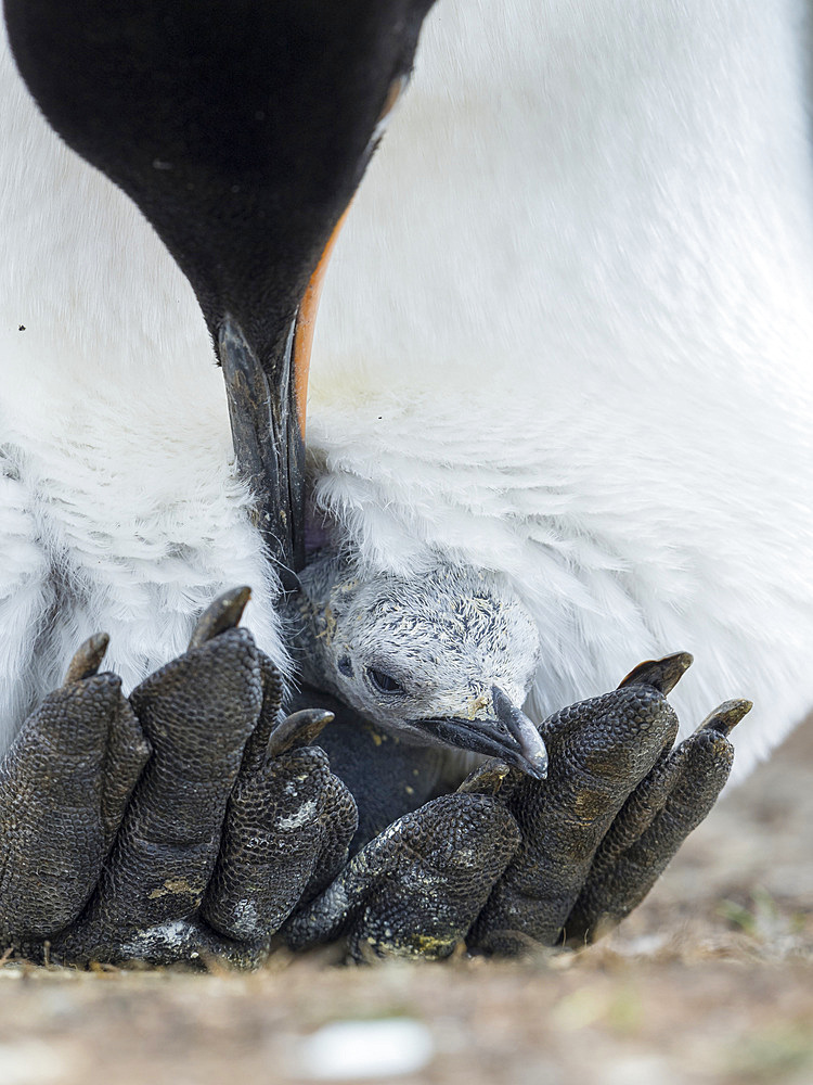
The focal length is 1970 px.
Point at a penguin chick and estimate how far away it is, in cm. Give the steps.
Pixel: (423, 653)
Endpoints: (297, 592), (542, 742)
Apparent size = √((542 − 297)² + (742 − 592)²) = 287 px
Physical size ≈ 7.8 cm
Distance from the camera = focal length × physical size / apparent size = 1970 × 7.8 / 287 = 53.5 cm
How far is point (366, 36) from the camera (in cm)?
45.0
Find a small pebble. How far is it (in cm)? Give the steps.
Pixel: (365, 1049)
Endpoints: (297, 1058), (434, 1043)
Apparent size = √((434 − 297)² + (1058 − 1043)²) = 138 px
Physical size ≈ 2.7 cm
Distance from the camera = focal length × physical size / apparent size = 1970 × 2.7 / 138 = 38.5 cm
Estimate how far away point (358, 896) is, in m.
0.527
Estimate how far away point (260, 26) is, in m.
0.447
